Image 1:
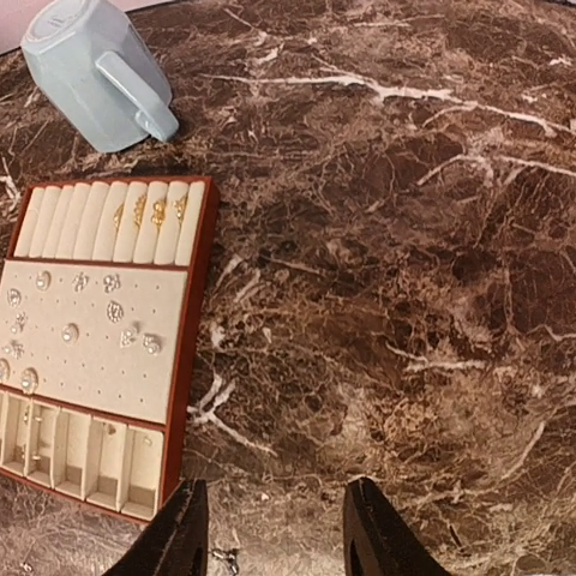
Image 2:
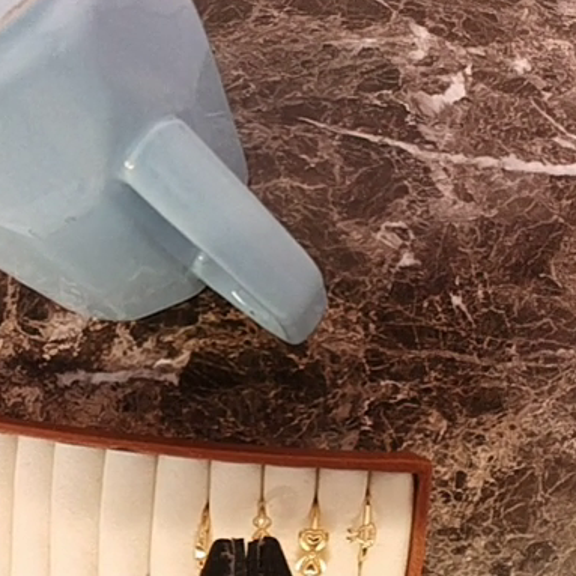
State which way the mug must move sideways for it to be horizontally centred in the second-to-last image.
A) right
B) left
A)
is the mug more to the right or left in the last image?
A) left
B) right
A)
